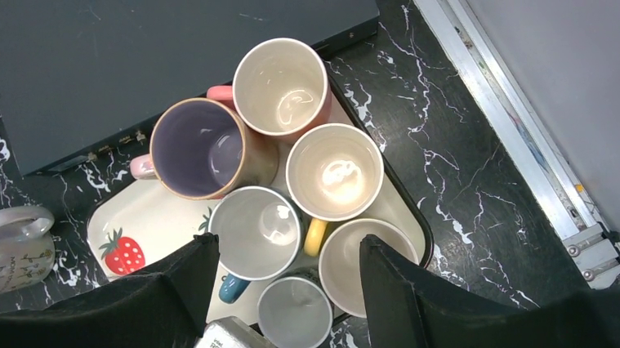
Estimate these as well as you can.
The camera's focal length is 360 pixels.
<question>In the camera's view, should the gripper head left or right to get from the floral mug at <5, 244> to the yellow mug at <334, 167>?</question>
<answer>right</answer>
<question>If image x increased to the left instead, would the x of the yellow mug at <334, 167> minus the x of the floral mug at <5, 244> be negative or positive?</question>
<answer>negative</answer>
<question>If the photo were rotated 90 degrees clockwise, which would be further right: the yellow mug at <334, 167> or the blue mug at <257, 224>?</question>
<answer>the yellow mug</answer>
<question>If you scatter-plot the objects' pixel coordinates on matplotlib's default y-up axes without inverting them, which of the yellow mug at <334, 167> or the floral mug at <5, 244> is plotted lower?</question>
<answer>the yellow mug</answer>
